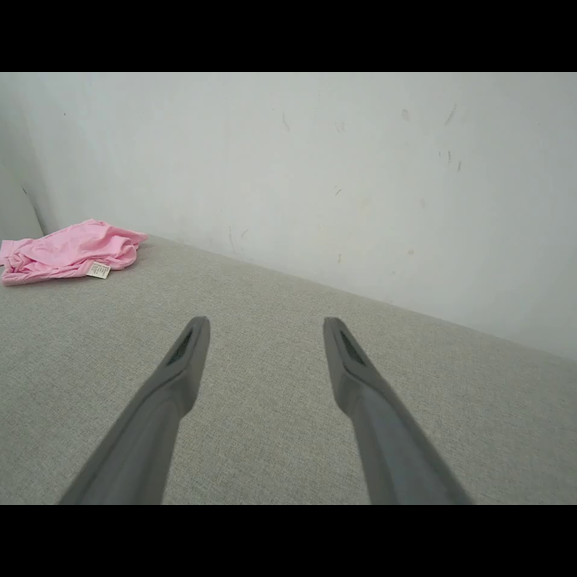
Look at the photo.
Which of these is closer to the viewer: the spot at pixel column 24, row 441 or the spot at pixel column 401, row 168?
The spot at pixel column 24, row 441 is the nearer one.
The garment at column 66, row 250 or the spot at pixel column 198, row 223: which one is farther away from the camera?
The spot at pixel column 198, row 223, by depth.
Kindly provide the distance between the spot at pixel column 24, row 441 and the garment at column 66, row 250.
Straight line: 308 mm.
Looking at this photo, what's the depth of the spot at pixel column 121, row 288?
Somewhere near 387 mm.
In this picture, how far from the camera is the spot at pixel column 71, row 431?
Roughly 224 mm.
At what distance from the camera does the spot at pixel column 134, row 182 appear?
The spot at pixel column 134, row 182 sits about 741 mm away.
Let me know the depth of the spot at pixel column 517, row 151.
It's 427 mm away.
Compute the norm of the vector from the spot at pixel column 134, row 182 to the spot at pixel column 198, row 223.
roughly 214 mm
